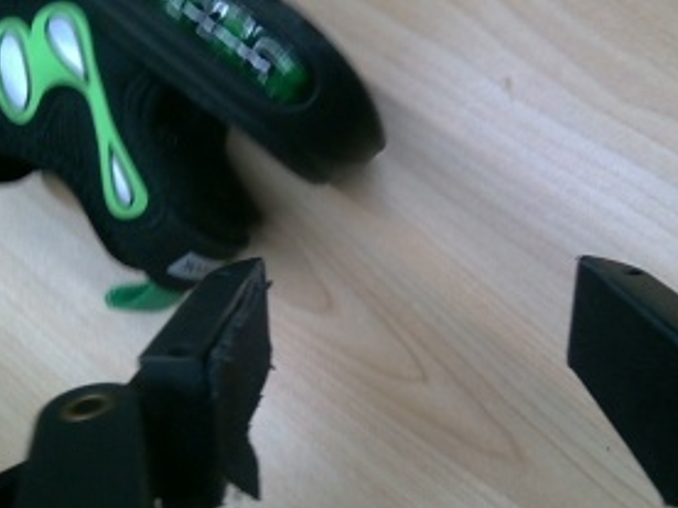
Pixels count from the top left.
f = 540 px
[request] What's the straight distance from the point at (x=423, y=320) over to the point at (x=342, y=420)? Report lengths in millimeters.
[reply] 43
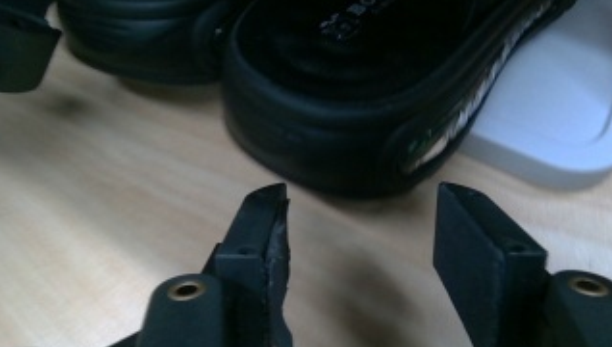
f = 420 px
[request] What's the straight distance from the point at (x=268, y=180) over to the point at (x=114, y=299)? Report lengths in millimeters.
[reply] 60
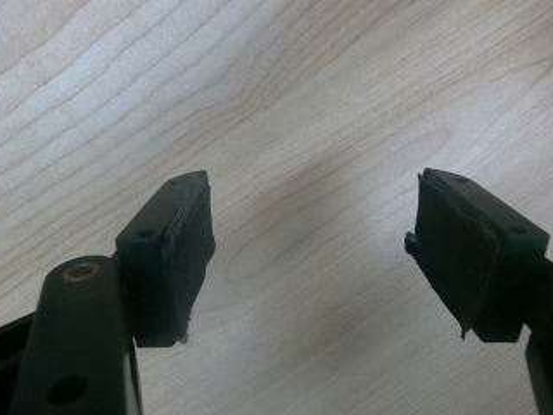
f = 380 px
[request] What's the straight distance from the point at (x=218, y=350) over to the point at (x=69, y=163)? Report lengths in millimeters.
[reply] 94
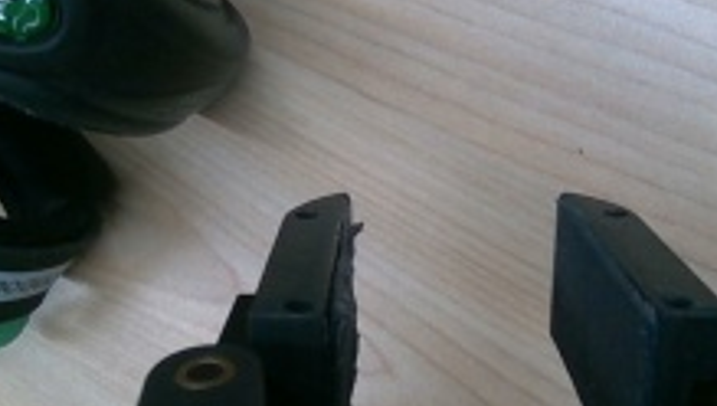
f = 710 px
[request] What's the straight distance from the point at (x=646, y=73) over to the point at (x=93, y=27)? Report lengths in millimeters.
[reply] 115
